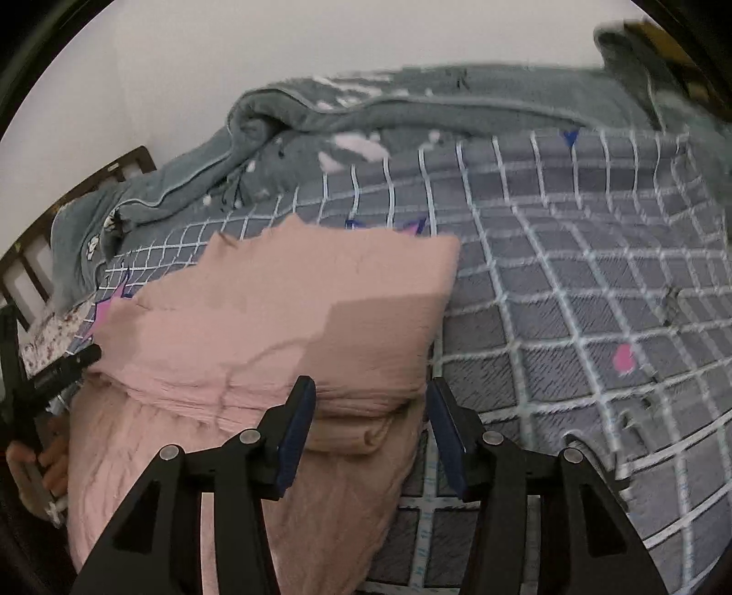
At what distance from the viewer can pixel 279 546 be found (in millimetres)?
80

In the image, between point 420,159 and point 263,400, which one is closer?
point 263,400

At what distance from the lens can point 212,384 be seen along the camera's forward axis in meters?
0.142

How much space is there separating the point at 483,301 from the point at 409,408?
0.087 m

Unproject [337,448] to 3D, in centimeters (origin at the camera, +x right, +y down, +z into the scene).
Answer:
(-1.4, 5.7, 10.8)

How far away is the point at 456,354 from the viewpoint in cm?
14.7

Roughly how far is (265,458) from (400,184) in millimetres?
302

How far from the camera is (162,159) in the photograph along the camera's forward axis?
2.643 ft

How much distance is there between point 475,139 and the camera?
0.851 feet

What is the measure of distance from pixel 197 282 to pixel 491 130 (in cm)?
37.6

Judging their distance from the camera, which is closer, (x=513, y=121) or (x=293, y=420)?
(x=293, y=420)

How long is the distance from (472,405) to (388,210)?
232mm

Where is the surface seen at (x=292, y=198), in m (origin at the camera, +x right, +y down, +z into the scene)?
(-0.107, -0.152, 0.348)

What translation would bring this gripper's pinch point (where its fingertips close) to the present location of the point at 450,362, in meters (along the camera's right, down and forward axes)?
(0.041, -0.010, 0.016)

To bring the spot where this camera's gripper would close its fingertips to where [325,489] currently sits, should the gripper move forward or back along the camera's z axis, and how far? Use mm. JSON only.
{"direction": "back", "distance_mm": 31}

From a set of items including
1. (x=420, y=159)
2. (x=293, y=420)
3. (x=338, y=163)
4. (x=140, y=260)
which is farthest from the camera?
(x=140, y=260)

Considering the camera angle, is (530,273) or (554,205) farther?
(554,205)

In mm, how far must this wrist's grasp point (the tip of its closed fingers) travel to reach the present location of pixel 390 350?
22

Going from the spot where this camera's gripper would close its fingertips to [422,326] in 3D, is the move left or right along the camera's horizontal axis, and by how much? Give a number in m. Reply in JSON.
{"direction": "right", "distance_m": 0.026}

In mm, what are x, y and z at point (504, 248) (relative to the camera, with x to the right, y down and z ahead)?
(104, -50, 200)

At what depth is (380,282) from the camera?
19.6 cm

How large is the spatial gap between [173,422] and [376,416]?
0.439 feet

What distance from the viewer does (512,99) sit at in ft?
0.779

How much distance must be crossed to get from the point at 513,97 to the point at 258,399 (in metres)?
0.401

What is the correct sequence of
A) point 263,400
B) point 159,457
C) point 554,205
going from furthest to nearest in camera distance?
point 554,205
point 263,400
point 159,457

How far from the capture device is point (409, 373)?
0.131 meters

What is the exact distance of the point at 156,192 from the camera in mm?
424
